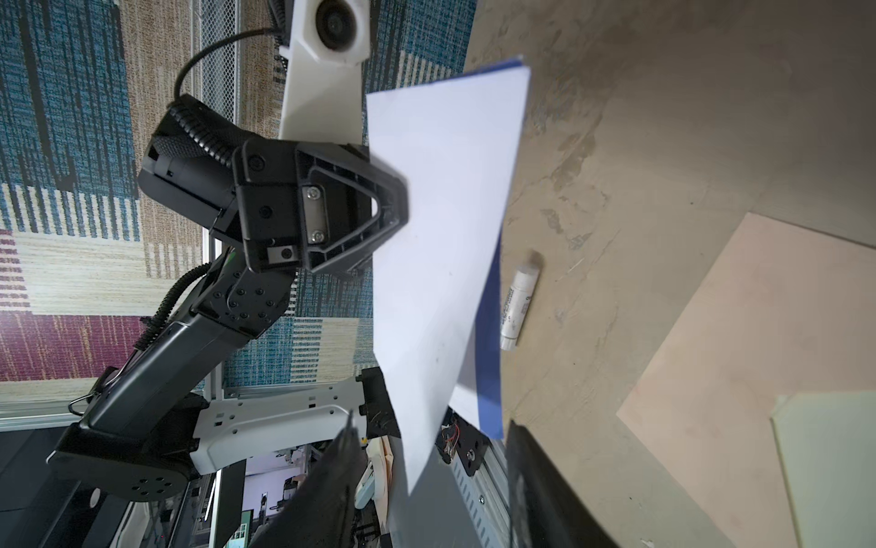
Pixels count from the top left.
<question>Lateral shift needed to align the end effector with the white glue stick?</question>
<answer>Just about 99 mm to the right.</answer>
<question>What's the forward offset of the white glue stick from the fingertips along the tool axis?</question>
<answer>Still 227 mm.</answer>
